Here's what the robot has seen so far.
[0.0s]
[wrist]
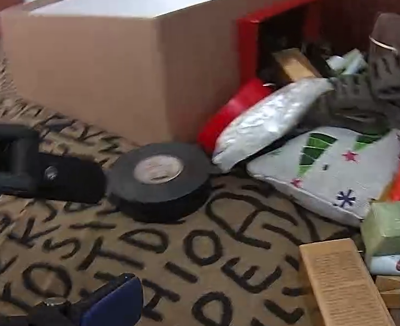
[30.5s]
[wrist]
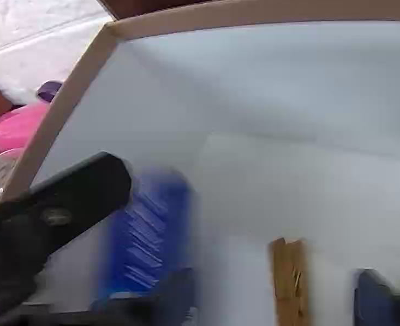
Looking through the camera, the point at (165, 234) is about 24.7 centimetres away.
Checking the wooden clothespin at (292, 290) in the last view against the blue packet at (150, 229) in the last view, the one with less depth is the wooden clothespin.
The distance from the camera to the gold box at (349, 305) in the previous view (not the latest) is 17.6 centimetres.
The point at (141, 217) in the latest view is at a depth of 25.8 centimetres.
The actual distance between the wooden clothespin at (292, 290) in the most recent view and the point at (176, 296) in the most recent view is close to 11.0 centimetres.
